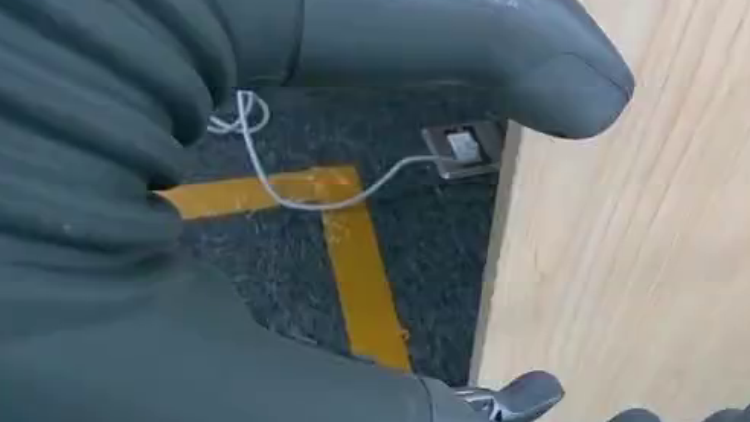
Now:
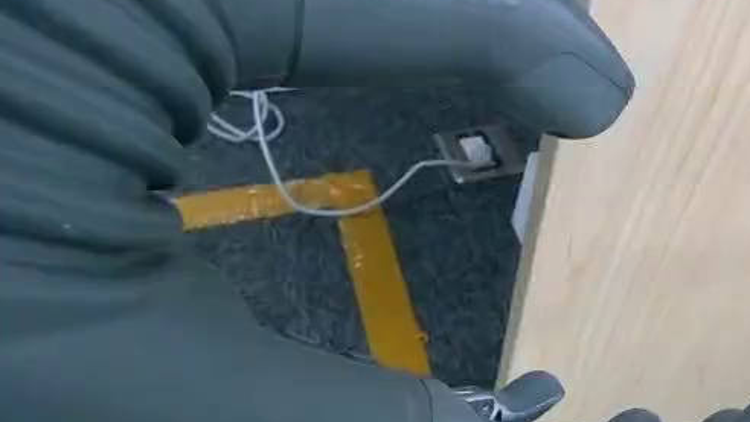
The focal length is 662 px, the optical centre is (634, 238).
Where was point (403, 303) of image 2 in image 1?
[385, 300]
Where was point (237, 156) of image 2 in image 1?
[223, 150]
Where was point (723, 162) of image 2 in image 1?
[692, 171]
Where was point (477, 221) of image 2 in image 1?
[463, 218]
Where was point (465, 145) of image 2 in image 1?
[453, 141]
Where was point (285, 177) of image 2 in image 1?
[269, 171]
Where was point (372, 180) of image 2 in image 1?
[357, 175]
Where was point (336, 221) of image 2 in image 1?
[320, 216]
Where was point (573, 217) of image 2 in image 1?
[538, 224]
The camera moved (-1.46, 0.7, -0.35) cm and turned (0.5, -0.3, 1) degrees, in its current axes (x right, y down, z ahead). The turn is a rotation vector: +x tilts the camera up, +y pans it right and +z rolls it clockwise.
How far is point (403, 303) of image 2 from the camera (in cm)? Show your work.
Match in image 1: (385, 300)
Lens distortion: small
With the camera's turn undone = (385, 300) rotated by (-0.5, 0.3, -1) degrees = (390, 310)
Parallax in x = 390 - 403 = -13 px
Pixels from centre = 390 - 634 = -244 px
Depth = (focal length * move right - pixels from centre * move ahead) / parallax = (662 * (-1.46) - (-244) * (-0.35)) / (-13) = (-966.52 - 85.4) / (-13) = -1051.92 / (-13) = 80.9 cm
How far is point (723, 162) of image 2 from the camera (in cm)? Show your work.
Match in image 1: (692, 171)
Lens distortion: small
With the camera's turn undone = (692, 171) rotated by (-0.5, 0.3, -1) degrees = (694, 176)
Parallax in x = 694 - 723 = -29 px
Pixels from centre = 694 - 634 = 60 px
Depth = (focal length * move right - pixels from centre * move ahead) / parallax = (662 * (-1.46) - 60 * (-0.35)) / (-29) = (-966.52 - (-21)) / (-29) = -945.52 / (-29) = 32.6 cm
